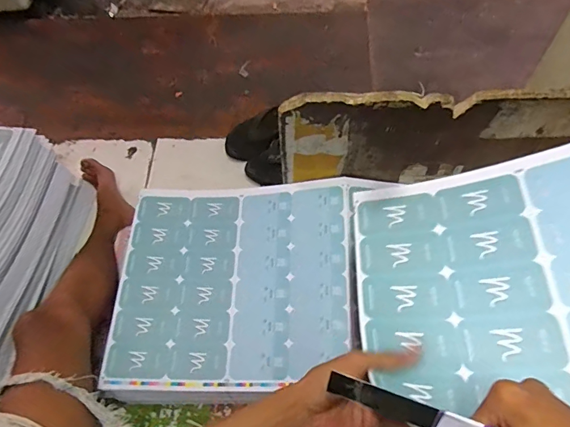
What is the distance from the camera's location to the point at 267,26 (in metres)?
1.400

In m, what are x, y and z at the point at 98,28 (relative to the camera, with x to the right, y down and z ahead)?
(-0.660, -0.654, 1.523)

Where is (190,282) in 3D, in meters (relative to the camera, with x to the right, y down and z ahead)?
(-0.165, 0.122, 0.721)

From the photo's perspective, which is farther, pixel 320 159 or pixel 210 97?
pixel 210 97

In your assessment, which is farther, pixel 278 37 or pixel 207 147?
pixel 278 37

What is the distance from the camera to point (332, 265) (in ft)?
2.249

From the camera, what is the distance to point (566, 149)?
0.457 metres

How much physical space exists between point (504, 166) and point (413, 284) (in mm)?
182

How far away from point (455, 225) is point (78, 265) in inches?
27.34

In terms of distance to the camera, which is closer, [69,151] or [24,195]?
[24,195]

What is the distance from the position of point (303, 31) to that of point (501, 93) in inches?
37.48

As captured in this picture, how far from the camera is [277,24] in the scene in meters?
1.403

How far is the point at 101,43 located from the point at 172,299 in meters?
1.234

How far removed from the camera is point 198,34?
135.5cm

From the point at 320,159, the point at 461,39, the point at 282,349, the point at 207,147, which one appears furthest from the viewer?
the point at 461,39

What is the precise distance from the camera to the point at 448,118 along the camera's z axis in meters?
0.625

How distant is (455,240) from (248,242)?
38.3cm

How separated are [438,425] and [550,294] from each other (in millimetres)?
206

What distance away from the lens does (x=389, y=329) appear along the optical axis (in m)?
0.427

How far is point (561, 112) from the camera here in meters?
0.607

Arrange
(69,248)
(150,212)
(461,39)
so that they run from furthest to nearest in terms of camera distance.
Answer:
(461,39), (69,248), (150,212)

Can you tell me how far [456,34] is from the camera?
127.8 centimetres

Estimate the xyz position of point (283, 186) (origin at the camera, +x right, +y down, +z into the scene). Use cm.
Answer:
(-0.2, -4.9, 77.6)
